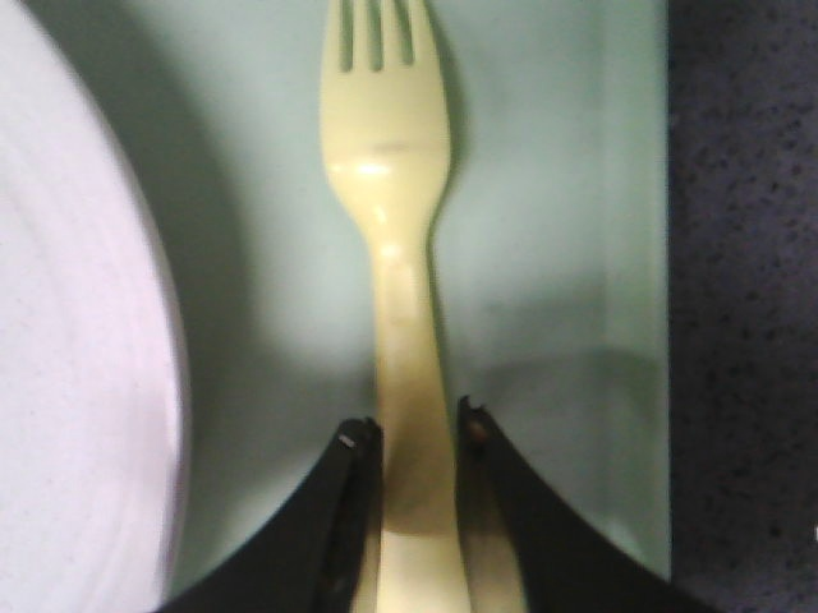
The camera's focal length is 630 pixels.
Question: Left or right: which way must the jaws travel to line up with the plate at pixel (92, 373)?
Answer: Left.

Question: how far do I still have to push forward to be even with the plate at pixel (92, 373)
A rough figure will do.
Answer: 3 cm.

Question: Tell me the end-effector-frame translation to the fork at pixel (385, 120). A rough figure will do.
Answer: Left 1 cm / up 6 cm / forward 3 cm.

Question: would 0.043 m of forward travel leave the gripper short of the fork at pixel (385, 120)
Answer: No.

